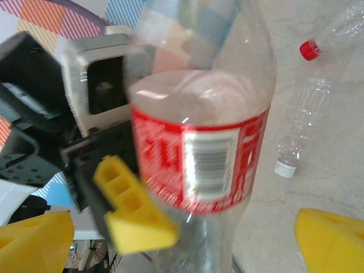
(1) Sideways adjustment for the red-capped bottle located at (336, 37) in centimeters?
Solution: Right: 25 centimeters.
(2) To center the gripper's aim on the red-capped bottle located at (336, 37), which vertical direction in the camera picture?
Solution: Up.
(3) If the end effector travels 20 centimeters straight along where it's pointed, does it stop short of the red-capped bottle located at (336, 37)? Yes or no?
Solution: Yes.
